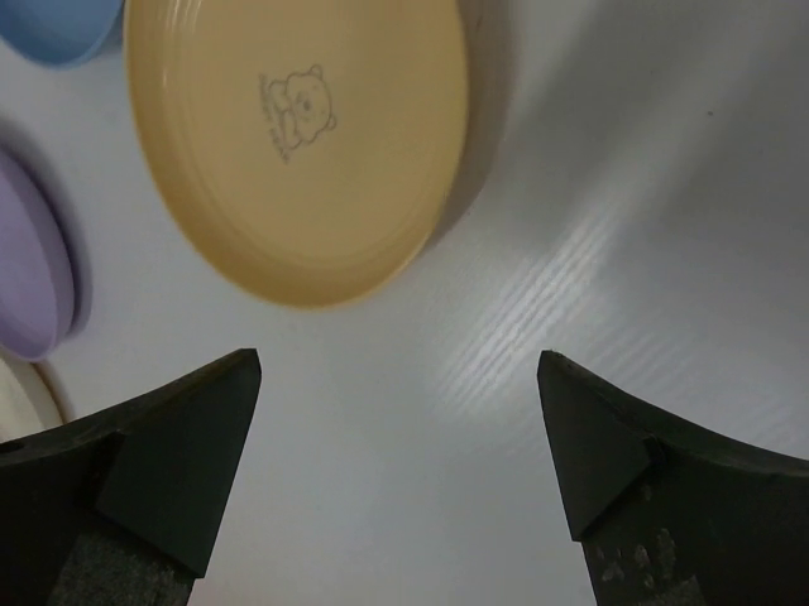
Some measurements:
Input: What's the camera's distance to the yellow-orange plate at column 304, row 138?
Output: Approx. 9.8 inches
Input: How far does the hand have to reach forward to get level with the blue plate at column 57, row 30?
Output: Approx. 9.9 inches
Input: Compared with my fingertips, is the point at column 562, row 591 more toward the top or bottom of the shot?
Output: Bottom
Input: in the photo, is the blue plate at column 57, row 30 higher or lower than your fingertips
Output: Higher
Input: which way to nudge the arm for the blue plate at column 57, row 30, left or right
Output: Left
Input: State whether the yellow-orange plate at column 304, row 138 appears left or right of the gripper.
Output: Left
